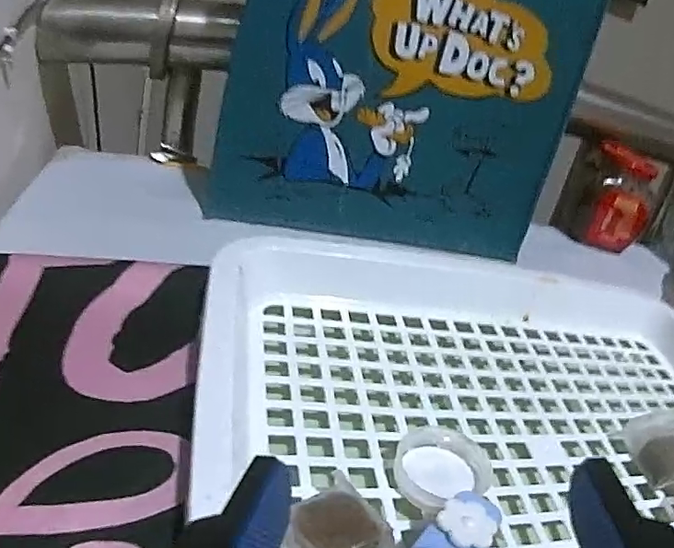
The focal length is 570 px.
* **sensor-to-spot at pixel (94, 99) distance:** 582 mm
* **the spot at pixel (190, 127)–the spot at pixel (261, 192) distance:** 133 mm
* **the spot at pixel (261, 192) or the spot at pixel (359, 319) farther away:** the spot at pixel (261, 192)
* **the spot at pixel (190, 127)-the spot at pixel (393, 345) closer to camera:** the spot at pixel (393, 345)
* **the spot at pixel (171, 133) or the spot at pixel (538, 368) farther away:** the spot at pixel (171, 133)
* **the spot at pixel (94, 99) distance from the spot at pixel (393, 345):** 483 mm
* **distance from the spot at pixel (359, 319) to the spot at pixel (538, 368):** 106 mm
